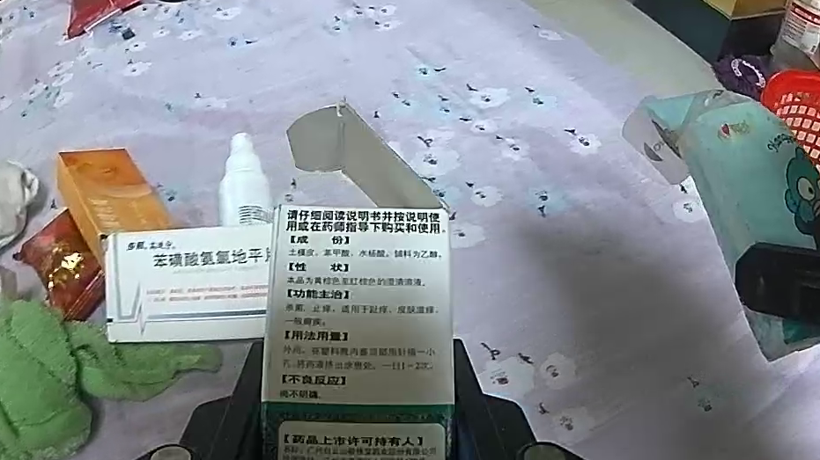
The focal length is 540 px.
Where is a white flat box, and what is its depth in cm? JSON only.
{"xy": [184, 286], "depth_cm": 23.3}
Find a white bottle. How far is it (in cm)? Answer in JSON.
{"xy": [247, 181], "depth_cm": 28.3}
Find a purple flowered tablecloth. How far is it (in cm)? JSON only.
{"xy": [406, 54], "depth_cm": 39.3}
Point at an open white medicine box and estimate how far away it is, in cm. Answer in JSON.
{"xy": [358, 334], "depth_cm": 9.4}
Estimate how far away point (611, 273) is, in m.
0.25
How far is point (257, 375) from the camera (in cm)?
9.7
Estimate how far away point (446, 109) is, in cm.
34.8
